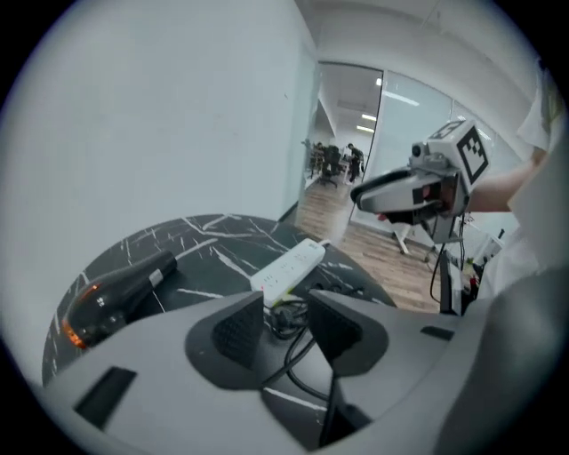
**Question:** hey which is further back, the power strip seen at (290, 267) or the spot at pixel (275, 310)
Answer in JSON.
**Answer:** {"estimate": "power strip seen at (290, 267)"}

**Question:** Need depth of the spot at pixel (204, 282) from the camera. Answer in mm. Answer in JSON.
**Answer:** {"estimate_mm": 221}

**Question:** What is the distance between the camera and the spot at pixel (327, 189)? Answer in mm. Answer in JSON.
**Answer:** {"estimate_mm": 3346}

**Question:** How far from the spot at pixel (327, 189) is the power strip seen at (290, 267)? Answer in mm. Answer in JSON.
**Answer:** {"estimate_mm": 3460}

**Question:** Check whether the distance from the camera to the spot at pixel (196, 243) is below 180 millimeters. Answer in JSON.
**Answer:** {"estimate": false}

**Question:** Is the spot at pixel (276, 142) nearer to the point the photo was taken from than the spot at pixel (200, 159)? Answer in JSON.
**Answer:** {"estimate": false}

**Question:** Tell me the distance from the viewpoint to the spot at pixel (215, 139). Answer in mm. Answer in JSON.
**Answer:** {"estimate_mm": 515}

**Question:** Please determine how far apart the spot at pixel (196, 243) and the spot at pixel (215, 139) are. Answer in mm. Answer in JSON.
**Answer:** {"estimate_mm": 507}

